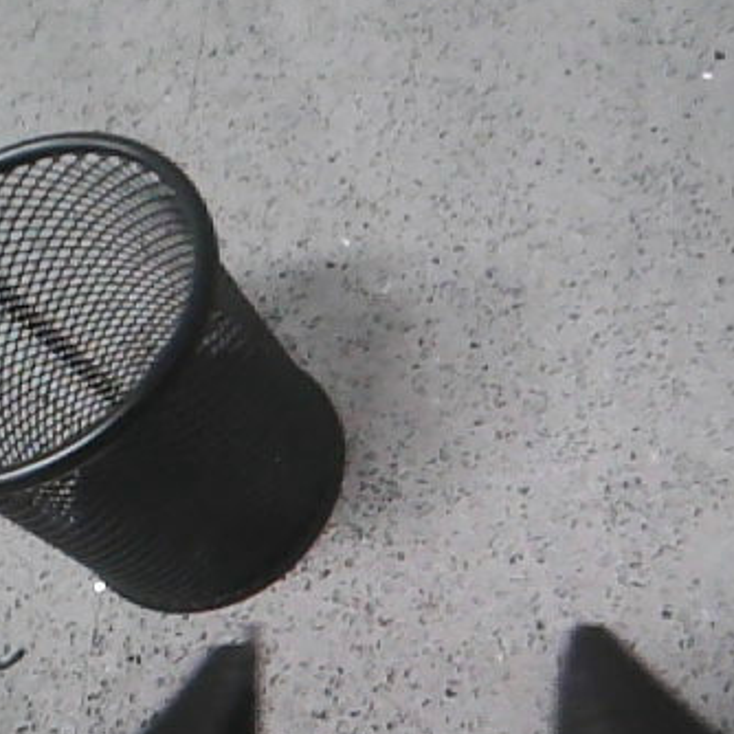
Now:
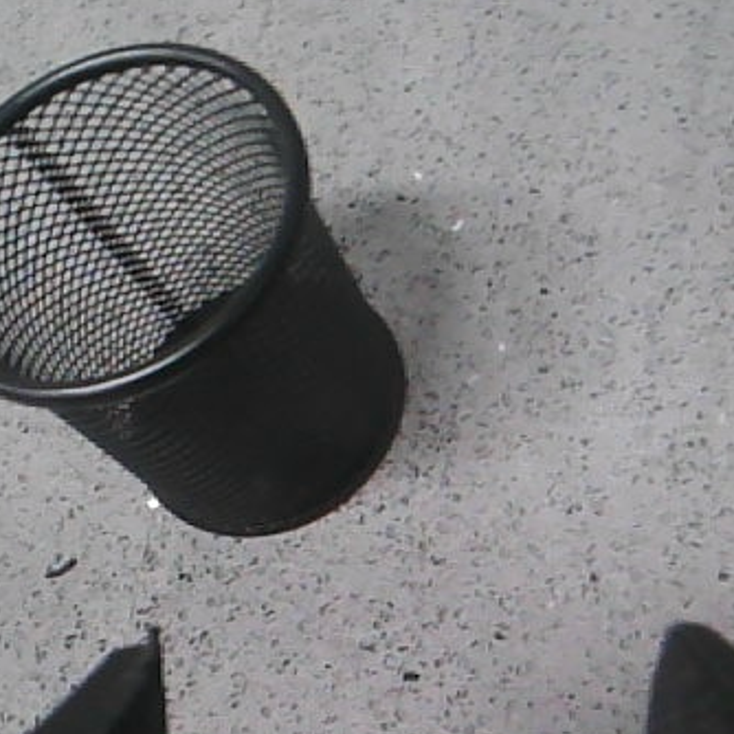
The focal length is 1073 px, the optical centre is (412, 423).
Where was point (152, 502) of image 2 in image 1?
[99, 585]
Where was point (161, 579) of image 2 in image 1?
[110, 662]
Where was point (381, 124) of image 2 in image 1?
[307, 195]
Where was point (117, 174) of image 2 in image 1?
[39, 262]
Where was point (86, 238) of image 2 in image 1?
[13, 327]
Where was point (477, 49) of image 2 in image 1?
[397, 116]
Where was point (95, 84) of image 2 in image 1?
[8, 177]
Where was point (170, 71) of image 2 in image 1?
[80, 159]
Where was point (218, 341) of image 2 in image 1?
[133, 418]
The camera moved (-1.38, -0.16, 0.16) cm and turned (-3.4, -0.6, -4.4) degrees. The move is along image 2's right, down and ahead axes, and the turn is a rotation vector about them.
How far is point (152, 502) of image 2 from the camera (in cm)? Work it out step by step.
Match in image 1: (99, 585)
Lens distortion: small
Corrected for the turn = (99, 585) rotated by (3.4, 0.6, 4.4) degrees = (104, 496)
Parallax in x = 104 - 152 = -48 px
Pixels from centre = 104 - 412 = -308 px
Depth = (focal length * move right - pixels from centre * move ahead) / parallax = (1073 * (-1.38) - (-308) * 0.16) / (-48) = (-1480.74 - (-49.28)) / (-48) = -1431.46 / (-48) = 29.8 cm
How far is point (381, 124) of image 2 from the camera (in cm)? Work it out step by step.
Match in image 1: (307, 195)
Lens distortion: small
Corrected for the turn = (307, 195) rotated by (3.4, 0.6, 4.4) degrees = (337, 121)
Parallax in x = 337 - 381 = -44 px
Pixels from centre = 337 - 412 = -75 px
Depth = (focal length * move right - pixels from centre * move ahead) / parallax = (1073 * (-1.38) - (-75) * 0.16) / (-44) = (-1480.74 - (-12)) / (-44) = -1468.74 / (-44) = 33.4 cm
